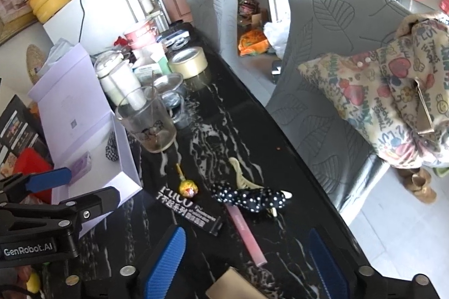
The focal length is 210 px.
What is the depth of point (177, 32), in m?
0.713
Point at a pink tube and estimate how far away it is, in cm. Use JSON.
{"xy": [243, 228], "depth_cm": 26.5}
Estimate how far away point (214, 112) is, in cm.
41.2
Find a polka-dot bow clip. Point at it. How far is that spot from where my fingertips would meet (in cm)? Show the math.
Where the fingertips would meet: pixel (249, 228), depth: about 12.9 cm
Polka-dot bow clip: pixel (262, 199), depth: about 25.4 cm
Ahead = object depth - fingertip depth = 25.4 - 12.9 = 12.5 cm
Right of the fingertips: about 1.7 cm
Down from the fingertips: about -0.2 cm
Total distance = sqrt(ahead^2 + right^2 + down^2) = sqrt(12.5^2 + 1.7^2 + (-0.2)^2) = 12.6 cm
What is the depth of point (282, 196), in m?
0.250
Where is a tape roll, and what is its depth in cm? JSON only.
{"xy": [190, 62], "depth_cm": 47.9}
